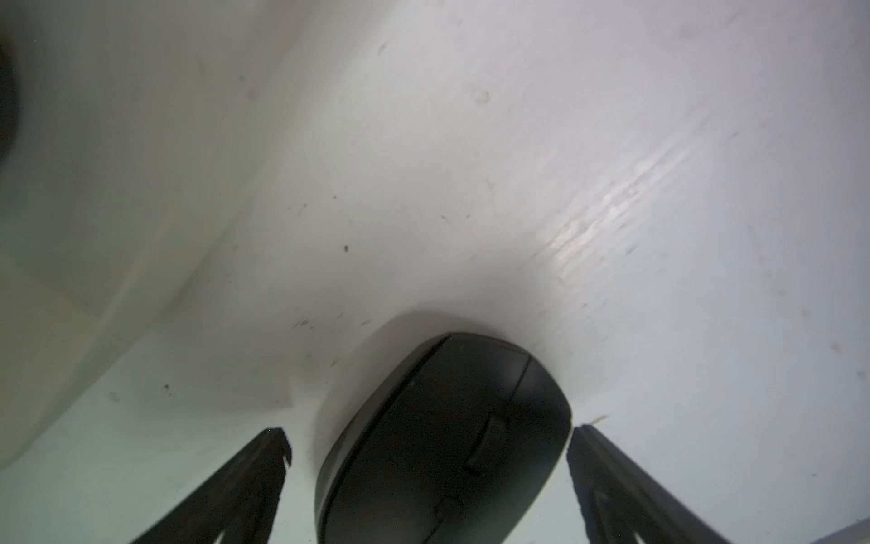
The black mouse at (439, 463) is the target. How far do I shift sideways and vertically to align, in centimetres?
right: 0.3 centimetres, then down: 0.5 centimetres
